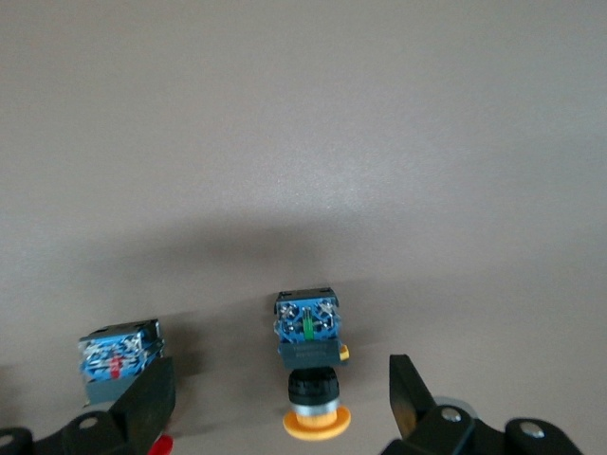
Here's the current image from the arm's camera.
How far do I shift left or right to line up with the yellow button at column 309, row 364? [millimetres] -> 13 to the right
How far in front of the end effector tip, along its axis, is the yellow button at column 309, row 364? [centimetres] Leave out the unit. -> 3.2
